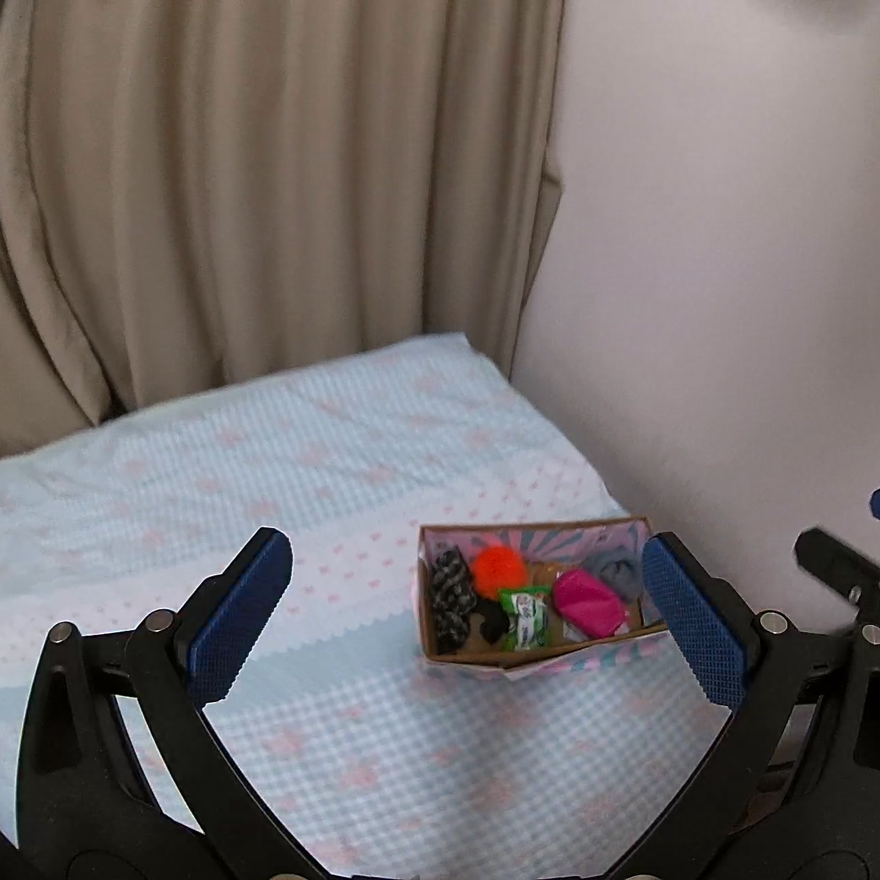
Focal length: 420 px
Question: distance the cardboard box at pixel 552,545 and the green packet at pixel 526,603
Answer in mm. Number only.
Answer: 92

Question: will need to grip the orange pom-pom, how wide is it
Answer in mm. Number only.
Answer: 67

Question: Find the depth of the green packet. Answer in mm. Number only.
Answer: 482

